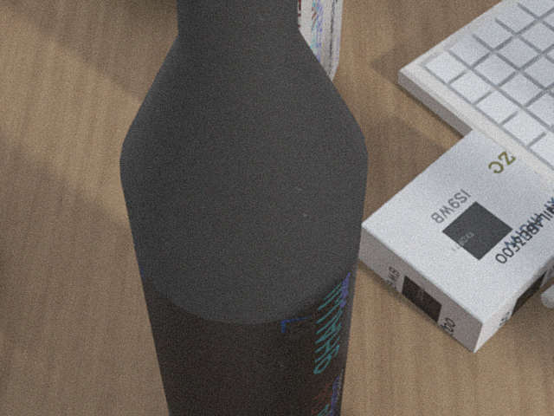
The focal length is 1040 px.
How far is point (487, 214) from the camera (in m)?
0.496
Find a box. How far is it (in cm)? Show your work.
Position in the image: (466, 238)
Edges: (407, 298), (535, 172)
Apparent size = √((535 - 407)² + (298 - 172)²) = 180 px
Real size ≈ 8.9 cm
Depth = focal length × real size / apparent size = 1040 × 8.9 / 180 = 51.4 cm
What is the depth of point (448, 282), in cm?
47.4
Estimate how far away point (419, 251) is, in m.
0.484
